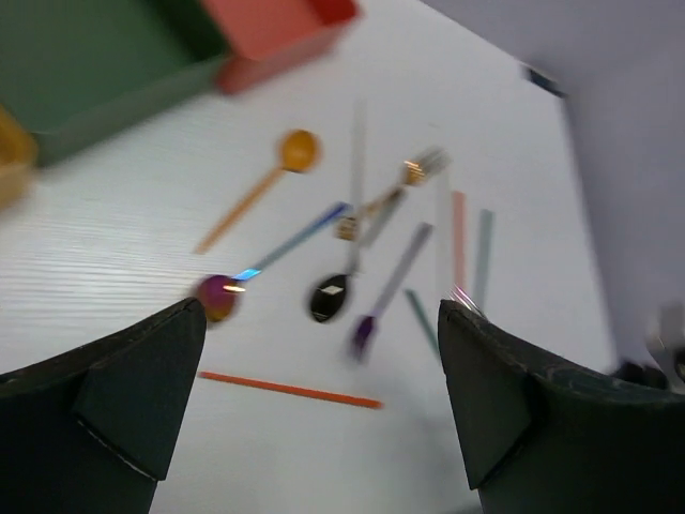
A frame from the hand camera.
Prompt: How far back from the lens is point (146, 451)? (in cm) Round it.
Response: I'd say 11 cm.

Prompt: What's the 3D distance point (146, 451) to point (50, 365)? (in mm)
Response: They're about 34 mm apart.

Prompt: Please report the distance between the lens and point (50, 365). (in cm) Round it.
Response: That's 9 cm.

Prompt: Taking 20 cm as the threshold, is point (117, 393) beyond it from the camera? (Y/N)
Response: N

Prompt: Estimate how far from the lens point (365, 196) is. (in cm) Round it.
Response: Point (365, 196) sits about 48 cm away.

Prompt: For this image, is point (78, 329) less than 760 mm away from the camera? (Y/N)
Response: Y

